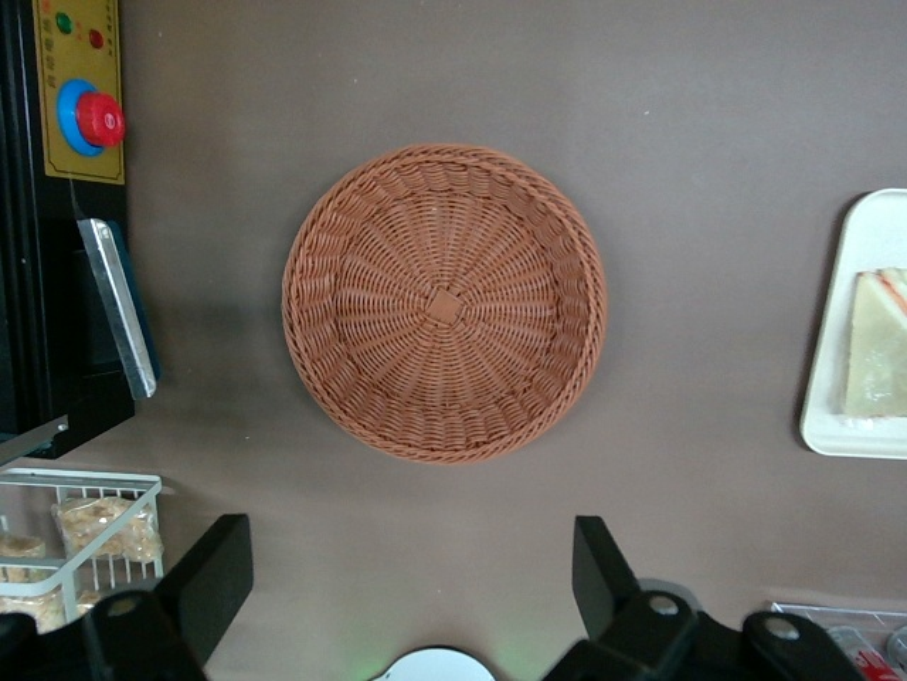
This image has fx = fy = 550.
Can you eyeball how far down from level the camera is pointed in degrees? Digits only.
76
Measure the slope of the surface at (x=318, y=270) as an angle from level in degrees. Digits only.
59
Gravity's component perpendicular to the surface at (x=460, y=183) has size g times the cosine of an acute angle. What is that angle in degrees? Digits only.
53
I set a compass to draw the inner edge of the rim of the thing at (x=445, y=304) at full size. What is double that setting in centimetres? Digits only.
27.3
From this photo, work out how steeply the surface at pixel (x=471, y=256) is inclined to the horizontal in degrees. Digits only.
4
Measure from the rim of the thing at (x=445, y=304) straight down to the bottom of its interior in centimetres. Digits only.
4.5
